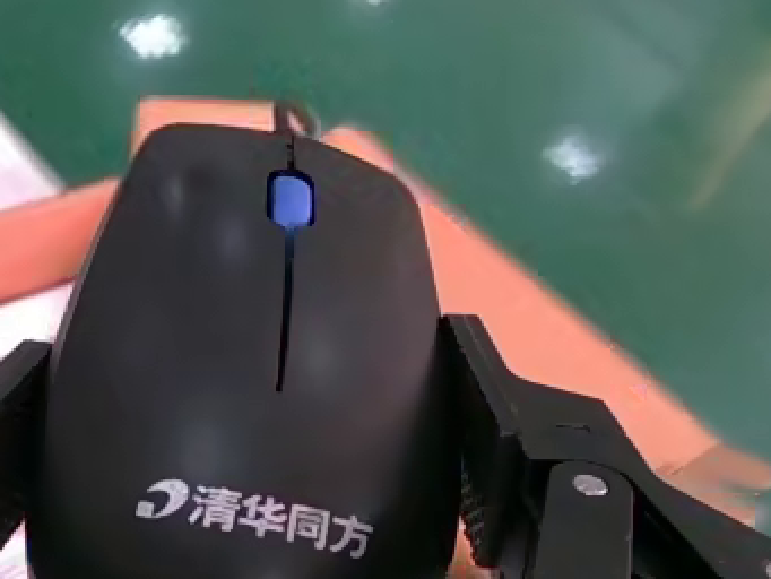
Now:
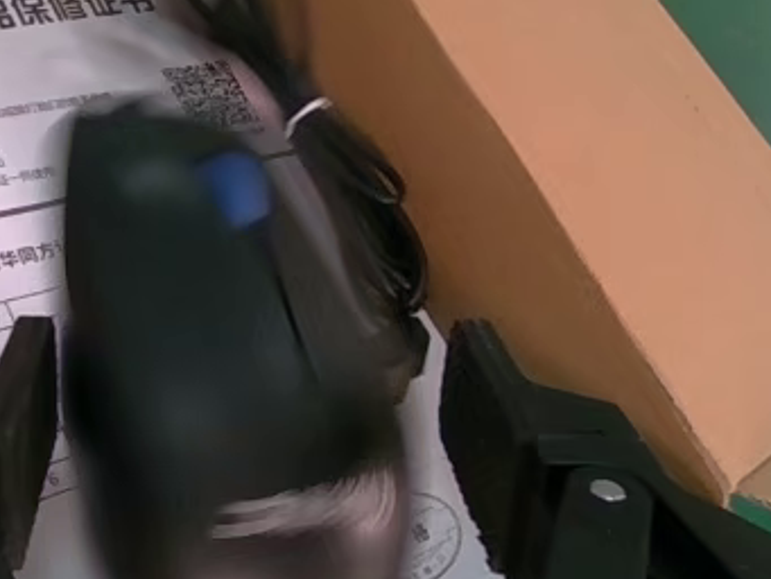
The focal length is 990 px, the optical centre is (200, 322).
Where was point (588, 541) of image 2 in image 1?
on the gripper
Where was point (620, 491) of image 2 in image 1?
on the gripper
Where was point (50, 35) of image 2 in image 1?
hidden
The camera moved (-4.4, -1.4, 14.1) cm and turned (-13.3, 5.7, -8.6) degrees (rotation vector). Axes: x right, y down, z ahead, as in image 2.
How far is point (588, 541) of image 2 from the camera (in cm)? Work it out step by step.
Match in image 1: it moves with the camera, so can't triangulate
Depth: about 10.3 cm
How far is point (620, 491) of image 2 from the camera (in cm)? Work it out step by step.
Match in image 1: it moves with the camera, so can't triangulate
Depth: about 11.3 cm
